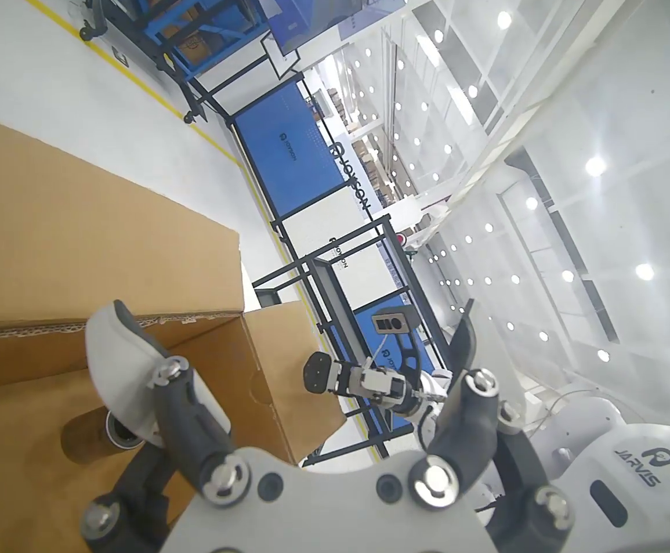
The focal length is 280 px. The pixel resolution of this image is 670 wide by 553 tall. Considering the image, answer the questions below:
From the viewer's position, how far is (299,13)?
2220 mm

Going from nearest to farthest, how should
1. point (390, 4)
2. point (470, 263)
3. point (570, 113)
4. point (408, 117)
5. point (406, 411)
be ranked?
1. point (406, 411)
2. point (390, 4)
3. point (570, 113)
4. point (408, 117)
5. point (470, 263)

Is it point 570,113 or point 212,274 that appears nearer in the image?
point 212,274

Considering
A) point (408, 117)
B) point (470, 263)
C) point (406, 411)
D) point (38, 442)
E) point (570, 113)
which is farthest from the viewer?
point (470, 263)

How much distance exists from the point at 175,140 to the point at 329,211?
1624 millimetres

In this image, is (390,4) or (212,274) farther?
(390,4)

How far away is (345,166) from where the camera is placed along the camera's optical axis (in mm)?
3214

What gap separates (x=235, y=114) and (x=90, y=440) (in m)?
4.033

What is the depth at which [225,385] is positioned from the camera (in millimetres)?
398

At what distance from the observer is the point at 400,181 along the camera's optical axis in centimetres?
595.1

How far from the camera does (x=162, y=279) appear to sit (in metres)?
0.259

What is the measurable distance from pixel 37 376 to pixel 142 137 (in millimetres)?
1995

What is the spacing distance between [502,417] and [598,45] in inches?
206.08

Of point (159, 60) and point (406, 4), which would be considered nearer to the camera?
point (159, 60)

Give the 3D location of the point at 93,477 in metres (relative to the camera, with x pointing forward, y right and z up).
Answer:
(0.260, -0.257, -0.213)

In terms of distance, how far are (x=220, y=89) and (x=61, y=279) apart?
3.583 metres

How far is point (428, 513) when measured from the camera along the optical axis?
0.165ft

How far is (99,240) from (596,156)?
17.606 feet

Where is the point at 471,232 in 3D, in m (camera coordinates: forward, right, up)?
(6.106, 2.996, 0.952)

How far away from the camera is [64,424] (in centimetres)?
25.8

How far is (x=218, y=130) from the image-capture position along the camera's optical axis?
10.120ft

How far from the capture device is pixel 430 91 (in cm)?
479.0

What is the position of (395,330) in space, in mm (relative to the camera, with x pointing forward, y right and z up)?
(404, 89, -79)
